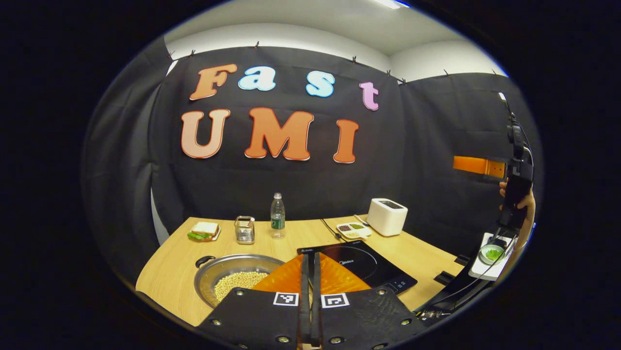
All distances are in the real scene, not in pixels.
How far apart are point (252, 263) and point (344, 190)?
77.9cm

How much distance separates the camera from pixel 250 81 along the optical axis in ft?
2.32

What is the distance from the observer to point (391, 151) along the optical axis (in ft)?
3.54

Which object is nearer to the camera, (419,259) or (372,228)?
(419,259)

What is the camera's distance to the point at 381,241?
592mm

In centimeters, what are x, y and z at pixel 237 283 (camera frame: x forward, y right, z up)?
(30.4, -20.6, -33.9)

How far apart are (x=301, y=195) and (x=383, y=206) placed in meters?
0.48

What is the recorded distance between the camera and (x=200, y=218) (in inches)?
26.74

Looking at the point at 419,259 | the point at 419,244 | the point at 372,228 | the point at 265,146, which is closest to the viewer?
the point at 419,259

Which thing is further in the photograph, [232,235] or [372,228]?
[372,228]

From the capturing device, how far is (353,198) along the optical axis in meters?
1.05

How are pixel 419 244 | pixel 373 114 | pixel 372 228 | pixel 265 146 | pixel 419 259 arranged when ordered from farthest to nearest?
1. pixel 373 114
2. pixel 265 146
3. pixel 372 228
4. pixel 419 244
5. pixel 419 259

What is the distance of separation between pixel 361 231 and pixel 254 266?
511 mm

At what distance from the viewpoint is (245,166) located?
0.81 metres

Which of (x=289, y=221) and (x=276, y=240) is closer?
(x=276, y=240)

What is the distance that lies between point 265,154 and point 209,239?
577 mm

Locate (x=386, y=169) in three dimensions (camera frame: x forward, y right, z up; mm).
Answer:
(1087, 588, 68)

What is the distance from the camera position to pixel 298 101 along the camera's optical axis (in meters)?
0.81

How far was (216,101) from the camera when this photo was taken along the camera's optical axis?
2.215 ft

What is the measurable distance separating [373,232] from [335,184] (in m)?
0.43

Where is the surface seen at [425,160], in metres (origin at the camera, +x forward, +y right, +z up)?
(0.862, 0.807, 0.135)

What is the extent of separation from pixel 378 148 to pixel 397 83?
779 millimetres

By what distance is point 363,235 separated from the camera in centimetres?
64.2
